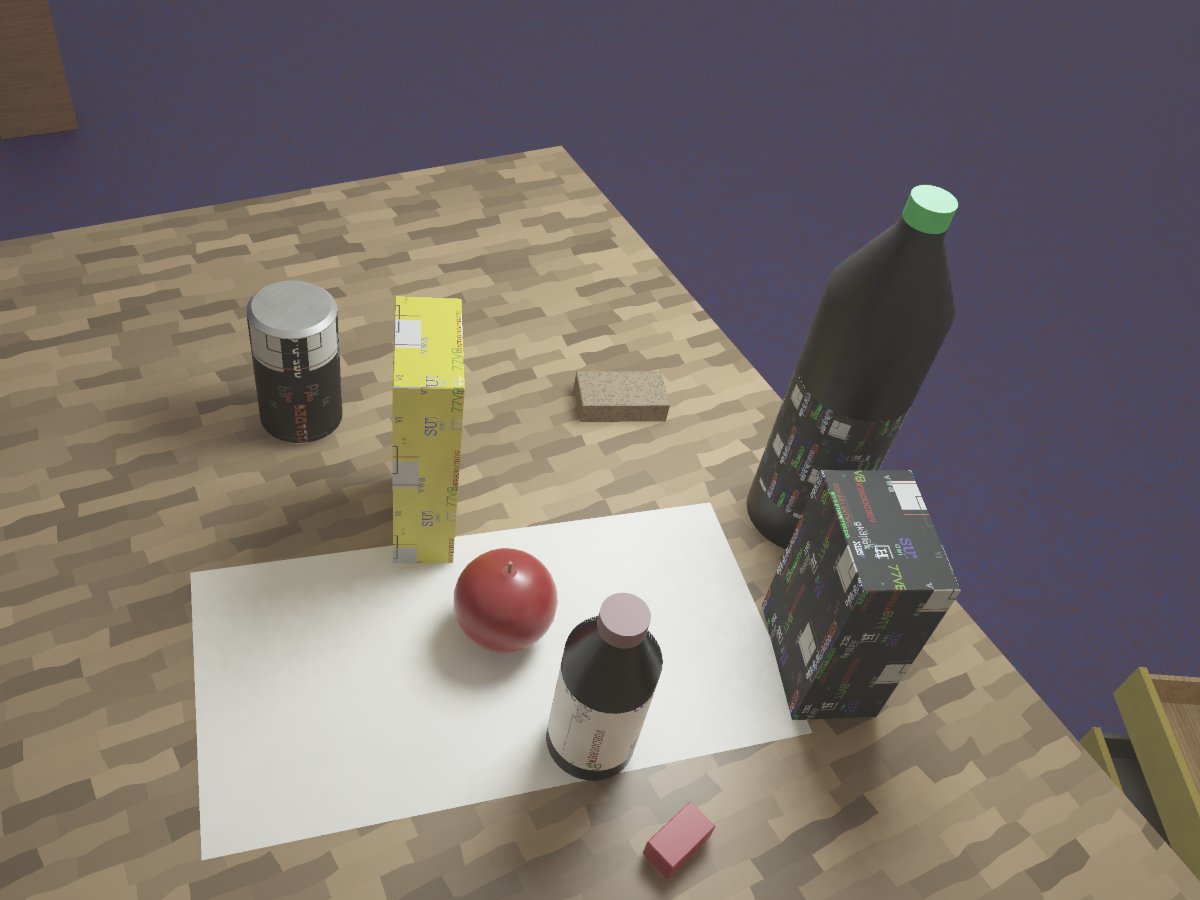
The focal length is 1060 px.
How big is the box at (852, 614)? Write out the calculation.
True size ≈ 18.7 cm
Edge pixels: (807, 719), (913, 479)
Apparent size = √((913 - 807)² + (719 - 479)²) = 262 px
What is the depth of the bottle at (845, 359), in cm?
73.0
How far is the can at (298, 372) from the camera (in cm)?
85.8
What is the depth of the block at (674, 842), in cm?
66.6
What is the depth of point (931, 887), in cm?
68.5
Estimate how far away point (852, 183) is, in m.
2.932
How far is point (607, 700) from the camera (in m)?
0.625
